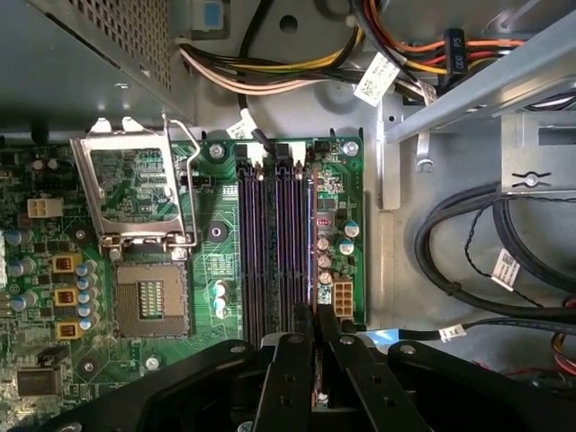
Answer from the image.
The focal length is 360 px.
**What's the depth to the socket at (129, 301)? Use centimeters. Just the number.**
19.5

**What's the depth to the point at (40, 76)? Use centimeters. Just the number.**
11.3

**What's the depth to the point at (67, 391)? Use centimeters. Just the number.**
20.0

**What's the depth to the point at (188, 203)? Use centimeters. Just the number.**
19.1

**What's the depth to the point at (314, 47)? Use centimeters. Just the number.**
19.7

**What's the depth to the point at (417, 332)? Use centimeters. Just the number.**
20.2

